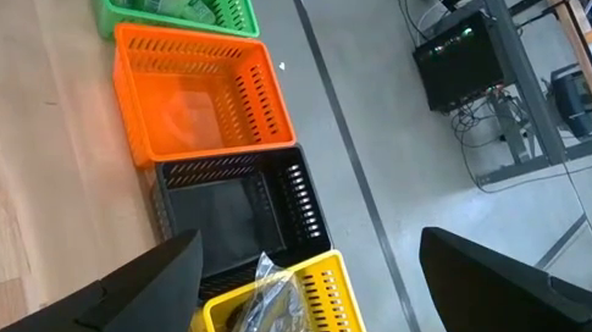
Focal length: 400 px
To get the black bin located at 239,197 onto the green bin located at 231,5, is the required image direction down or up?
up
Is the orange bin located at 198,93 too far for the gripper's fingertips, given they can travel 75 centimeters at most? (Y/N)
N
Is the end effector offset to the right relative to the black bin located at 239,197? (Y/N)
Y
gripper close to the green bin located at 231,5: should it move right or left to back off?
right
